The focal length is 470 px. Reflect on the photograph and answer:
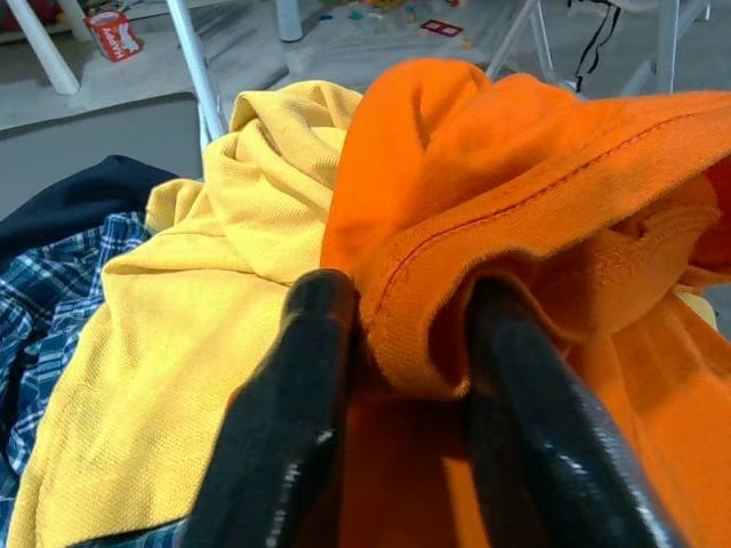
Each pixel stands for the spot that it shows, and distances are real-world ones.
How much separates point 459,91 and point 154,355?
14.2 centimetres

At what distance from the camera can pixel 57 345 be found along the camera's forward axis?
181 mm

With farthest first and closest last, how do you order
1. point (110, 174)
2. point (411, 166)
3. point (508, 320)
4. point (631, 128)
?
point (110, 174) > point (411, 166) > point (631, 128) > point (508, 320)

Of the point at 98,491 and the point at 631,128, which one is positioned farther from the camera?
the point at 98,491

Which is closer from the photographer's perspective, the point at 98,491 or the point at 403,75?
the point at 98,491

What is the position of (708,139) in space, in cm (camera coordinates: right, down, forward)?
(6.5, -2.7, 8.9)

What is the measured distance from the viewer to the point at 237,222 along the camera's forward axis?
204 millimetres

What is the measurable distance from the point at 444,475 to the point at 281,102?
170mm

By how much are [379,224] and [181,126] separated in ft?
1.97

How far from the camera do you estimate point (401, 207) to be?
115 millimetres

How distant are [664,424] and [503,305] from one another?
68mm

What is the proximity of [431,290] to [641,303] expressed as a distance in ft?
0.22

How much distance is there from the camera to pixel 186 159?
563 millimetres

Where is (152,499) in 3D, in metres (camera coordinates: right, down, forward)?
(-0.060, 0.061, 0.126)

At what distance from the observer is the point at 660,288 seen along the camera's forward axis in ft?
0.39

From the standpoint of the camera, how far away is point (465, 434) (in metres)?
0.08

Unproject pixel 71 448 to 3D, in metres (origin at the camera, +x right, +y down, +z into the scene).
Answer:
(-0.091, 0.052, 0.139)

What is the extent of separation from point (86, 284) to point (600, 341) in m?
0.23

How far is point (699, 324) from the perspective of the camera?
134 mm

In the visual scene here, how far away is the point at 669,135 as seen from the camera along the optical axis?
0.09m

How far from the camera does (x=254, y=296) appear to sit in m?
0.18

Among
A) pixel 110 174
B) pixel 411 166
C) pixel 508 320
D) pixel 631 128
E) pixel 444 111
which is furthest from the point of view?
pixel 110 174

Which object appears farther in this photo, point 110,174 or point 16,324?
point 110,174
